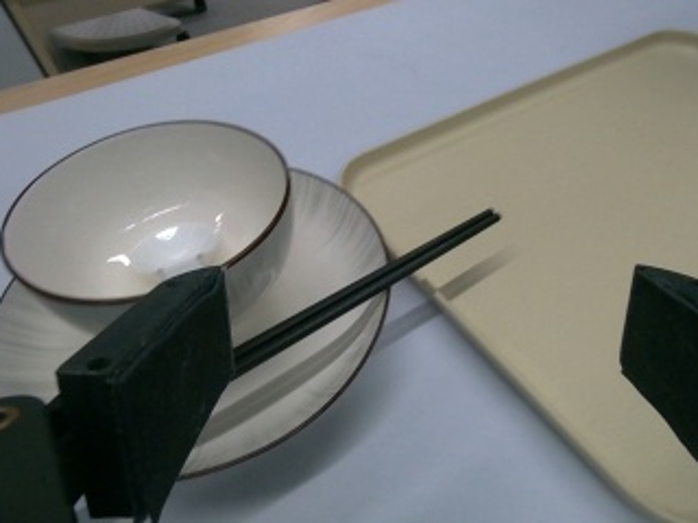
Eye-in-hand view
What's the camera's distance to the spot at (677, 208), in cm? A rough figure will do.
28 cm or so.
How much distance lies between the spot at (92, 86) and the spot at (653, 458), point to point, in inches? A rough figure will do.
Somewhere around 20 in.
